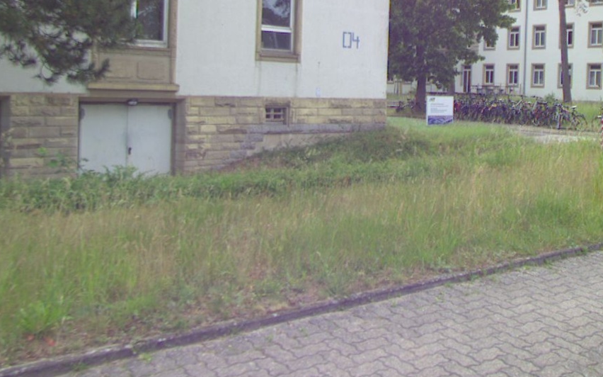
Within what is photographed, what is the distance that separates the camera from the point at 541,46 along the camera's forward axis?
6298 centimetres

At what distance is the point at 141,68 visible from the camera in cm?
1739

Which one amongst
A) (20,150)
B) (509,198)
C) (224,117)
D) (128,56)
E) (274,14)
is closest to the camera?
(509,198)

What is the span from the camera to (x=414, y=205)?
22.5 feet

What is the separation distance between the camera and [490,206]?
6.76 m

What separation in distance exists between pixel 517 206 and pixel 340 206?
1734 millimetres

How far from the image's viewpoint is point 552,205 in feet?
23.0

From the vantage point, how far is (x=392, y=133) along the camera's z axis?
20.2 meters

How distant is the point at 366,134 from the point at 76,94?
8.02 metres

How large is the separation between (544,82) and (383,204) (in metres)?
60.9

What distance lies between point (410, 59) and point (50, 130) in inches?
923

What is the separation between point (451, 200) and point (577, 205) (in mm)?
1273

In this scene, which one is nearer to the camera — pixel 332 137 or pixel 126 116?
pixel 126 116

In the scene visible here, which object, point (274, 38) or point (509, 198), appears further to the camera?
point (274, 38)

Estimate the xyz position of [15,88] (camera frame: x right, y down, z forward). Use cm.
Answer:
(-629, -214, 1586)

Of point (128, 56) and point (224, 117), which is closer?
point (128, 56)

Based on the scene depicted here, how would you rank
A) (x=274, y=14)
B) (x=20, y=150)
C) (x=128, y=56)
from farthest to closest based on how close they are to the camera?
(x=274, y=14)
(x=128, y=56)
(x=20, y=150)

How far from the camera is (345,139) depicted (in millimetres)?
20387

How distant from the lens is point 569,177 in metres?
8.66

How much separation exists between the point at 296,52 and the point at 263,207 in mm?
13546

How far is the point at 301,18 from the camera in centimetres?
1989

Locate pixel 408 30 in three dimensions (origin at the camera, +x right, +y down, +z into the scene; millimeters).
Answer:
(5097, -7244, 32738)

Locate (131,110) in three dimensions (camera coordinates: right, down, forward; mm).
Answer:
(-4245, -1912, 17849)
